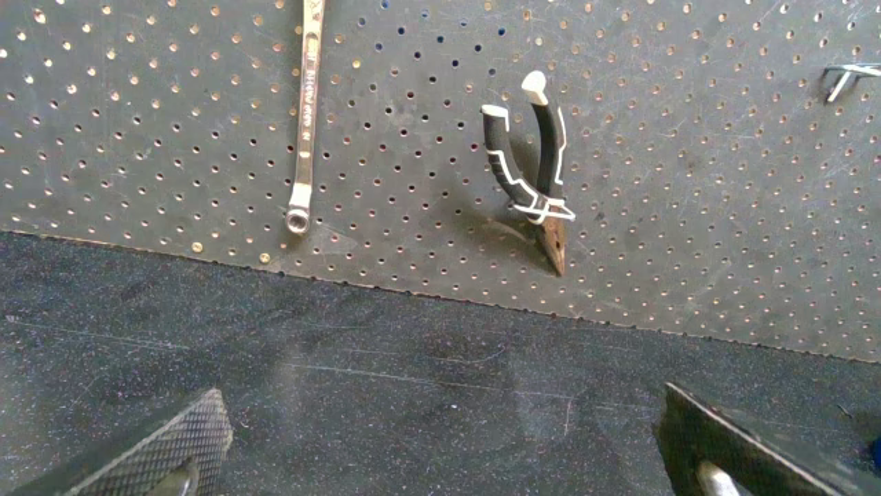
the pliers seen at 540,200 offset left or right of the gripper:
Right: 6.1 cm
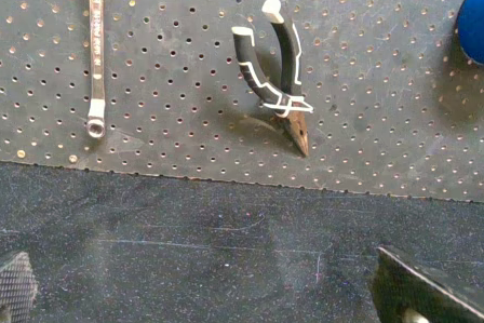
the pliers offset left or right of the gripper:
Right: 6.4 cm
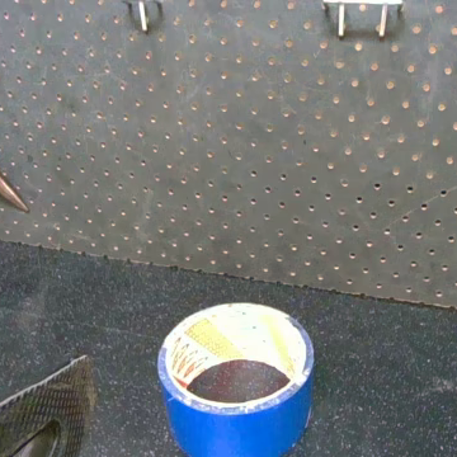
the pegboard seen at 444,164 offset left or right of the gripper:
Right: 11.6 cm
